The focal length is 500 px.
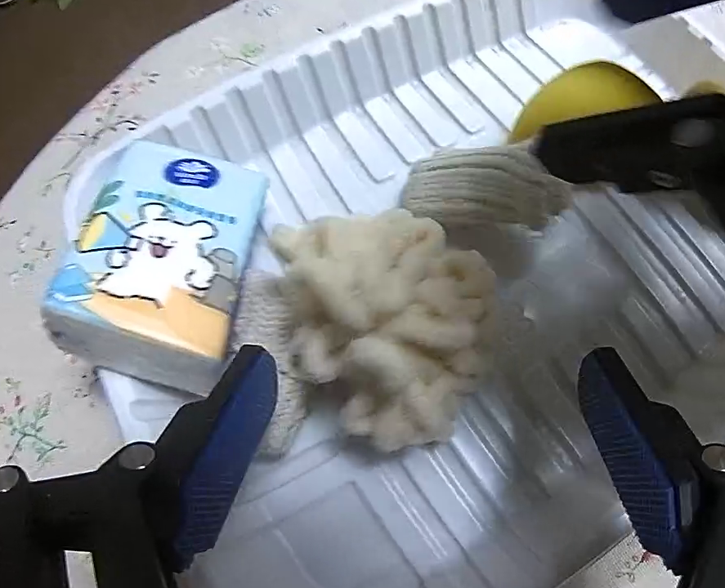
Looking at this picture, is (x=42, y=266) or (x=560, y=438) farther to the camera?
(x=42, y=266)

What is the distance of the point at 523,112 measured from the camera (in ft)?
0.548

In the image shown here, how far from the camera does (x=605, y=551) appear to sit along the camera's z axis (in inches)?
4.09

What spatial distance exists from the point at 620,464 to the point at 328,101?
0.553ft

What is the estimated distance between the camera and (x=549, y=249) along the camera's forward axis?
169 mm

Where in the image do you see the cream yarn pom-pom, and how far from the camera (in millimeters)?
[397,331], 127 millimeters

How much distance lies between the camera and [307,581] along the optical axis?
5.43 inches

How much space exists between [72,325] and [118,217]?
0.036 meters

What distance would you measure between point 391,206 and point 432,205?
0.027 meters

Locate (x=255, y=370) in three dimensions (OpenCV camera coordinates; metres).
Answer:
(-0.023, 0.017, 0.106)

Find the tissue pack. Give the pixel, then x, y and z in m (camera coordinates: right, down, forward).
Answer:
(160, 258), at (-0.057, -0.009, 0.135)

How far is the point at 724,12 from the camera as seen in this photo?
206 mm

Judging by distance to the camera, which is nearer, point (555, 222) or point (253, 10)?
point (555, 222)

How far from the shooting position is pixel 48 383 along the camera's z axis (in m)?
0.169

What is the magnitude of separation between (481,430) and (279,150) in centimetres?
13.0

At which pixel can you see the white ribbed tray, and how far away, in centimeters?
(397, 95), 20.1 centimeters

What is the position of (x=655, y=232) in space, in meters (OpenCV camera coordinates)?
(0.110, -0.021, 0.166)

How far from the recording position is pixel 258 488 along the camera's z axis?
151mm

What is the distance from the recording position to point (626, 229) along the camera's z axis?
16.9cm

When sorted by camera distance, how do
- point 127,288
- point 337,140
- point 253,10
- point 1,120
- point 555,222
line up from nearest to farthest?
point 127,288, point 555,222, point 337,140, point 253,10, point 1,120
